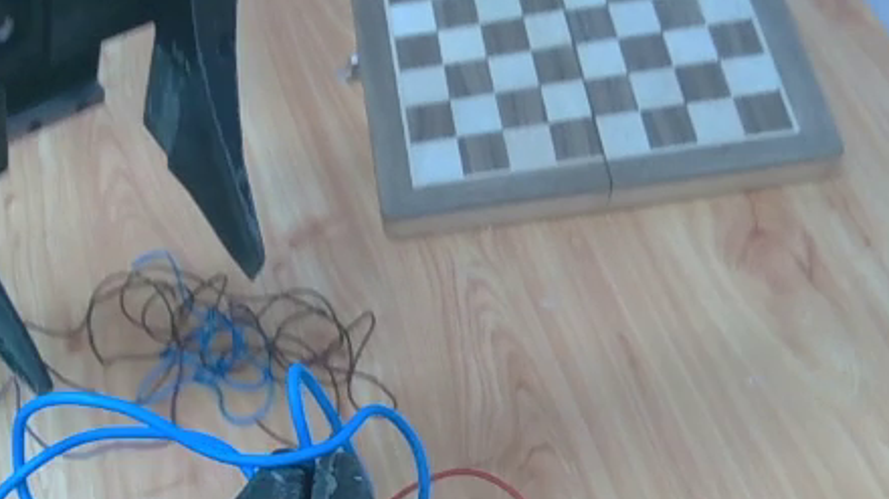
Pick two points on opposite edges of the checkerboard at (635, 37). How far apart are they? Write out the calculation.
Physical span ≈ 28.4 cm
Edge pixels: (364, 66), (788, 21)
Span in the image = √((788 − 364)² + (66 − 21)²) = 426 px
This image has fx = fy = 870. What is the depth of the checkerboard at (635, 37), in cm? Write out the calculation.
Depth = focal length × physical span ÷ span in the image = 870 × 28.4 ÷ 426 = 58.0 cm
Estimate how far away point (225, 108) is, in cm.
29.3
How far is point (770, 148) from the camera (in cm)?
53.5
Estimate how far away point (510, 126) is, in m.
0.564
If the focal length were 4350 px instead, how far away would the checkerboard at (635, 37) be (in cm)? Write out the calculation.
Depth = focal length × physical span ÷ span in the image = 4350 × 28.4 ÷ 426 = 290.0 cm
